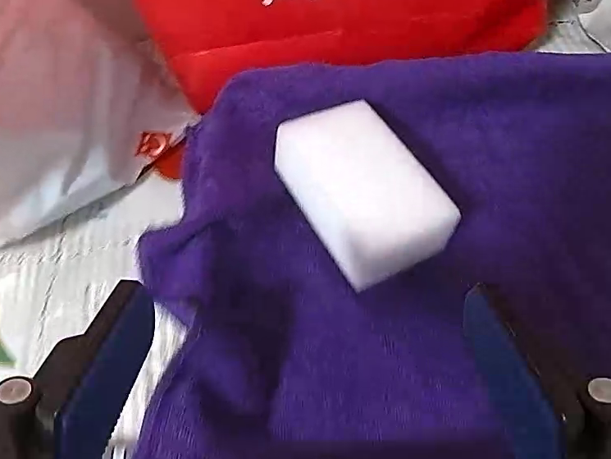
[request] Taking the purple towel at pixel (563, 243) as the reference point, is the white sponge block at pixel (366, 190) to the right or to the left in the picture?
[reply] left
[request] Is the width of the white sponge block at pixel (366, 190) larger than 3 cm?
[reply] Yes.
